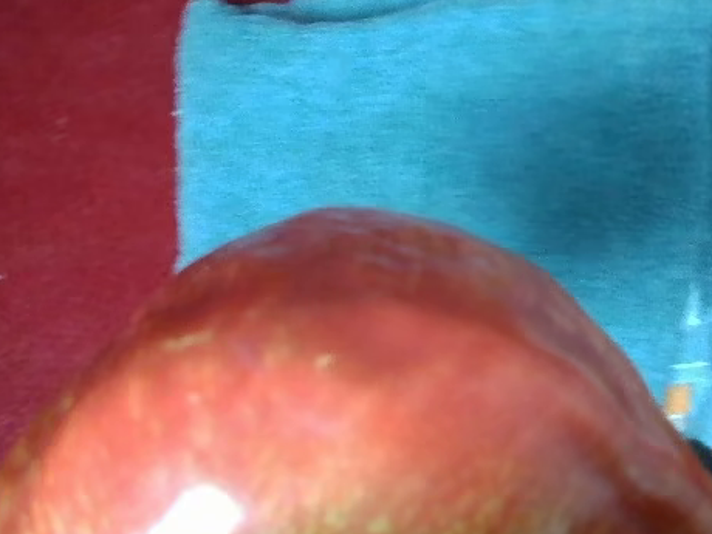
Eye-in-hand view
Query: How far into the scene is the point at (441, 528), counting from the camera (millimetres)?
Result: 70 mm.
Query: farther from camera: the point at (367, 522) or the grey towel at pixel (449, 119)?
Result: The grey towel at pixel (449, 119).
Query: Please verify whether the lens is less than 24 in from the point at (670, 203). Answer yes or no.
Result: Yes.
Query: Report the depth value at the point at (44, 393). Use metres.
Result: 0.319 m.
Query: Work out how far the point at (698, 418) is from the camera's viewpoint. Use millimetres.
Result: 320 mm.
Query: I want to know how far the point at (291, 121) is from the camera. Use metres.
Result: 0.269 m.
